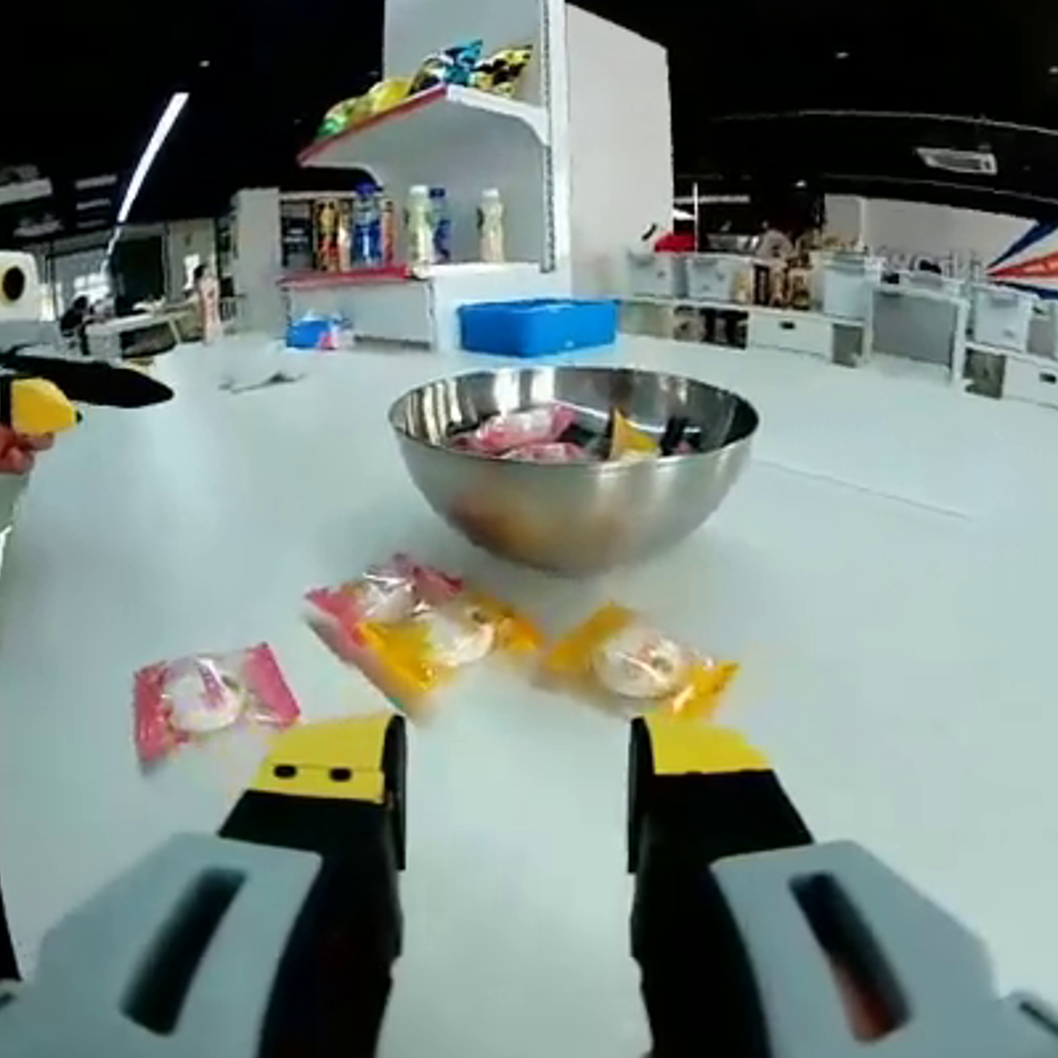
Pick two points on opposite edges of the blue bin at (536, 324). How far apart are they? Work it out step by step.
Actual span ≈ 31.3 cm
Edges: (460, 328), (616, 328)
Span in the image = 616 - 460 = 156 px
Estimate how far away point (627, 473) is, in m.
0.215
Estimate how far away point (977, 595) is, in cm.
23.9
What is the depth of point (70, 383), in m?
0.274
